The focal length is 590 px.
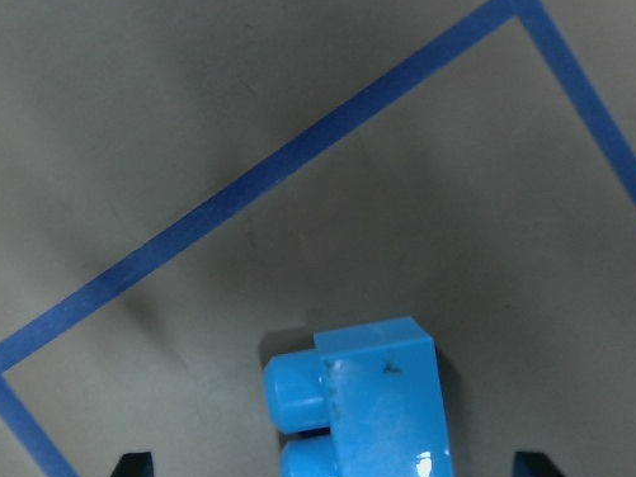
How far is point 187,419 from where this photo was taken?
21.2cm

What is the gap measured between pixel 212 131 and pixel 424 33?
80mm

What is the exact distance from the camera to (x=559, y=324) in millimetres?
217

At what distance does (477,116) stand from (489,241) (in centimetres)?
4.4

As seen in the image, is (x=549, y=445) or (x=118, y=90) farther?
(x=549, y=445)

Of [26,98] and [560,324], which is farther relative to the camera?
[560,324]

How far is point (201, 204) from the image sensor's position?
205 millimetres

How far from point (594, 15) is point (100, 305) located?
20.0 cm

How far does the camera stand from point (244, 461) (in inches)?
8.45

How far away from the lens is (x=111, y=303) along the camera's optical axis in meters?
0.206

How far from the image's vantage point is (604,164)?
0.212 m

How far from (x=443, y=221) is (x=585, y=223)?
5.1 cm

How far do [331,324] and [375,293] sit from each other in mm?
19

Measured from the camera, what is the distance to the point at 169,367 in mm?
209

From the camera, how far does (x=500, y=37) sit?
20.5 cm

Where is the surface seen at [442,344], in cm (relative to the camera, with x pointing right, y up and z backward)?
(4.5, -3.9, -21.5)

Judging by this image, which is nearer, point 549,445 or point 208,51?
point 208,51

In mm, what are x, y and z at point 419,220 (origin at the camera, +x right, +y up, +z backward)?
(36, 6, -209)

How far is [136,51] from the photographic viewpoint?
0.647 ft

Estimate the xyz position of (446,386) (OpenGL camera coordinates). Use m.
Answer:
(0.047, -0.054, -0.217)

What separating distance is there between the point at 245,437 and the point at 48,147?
0.408 ft
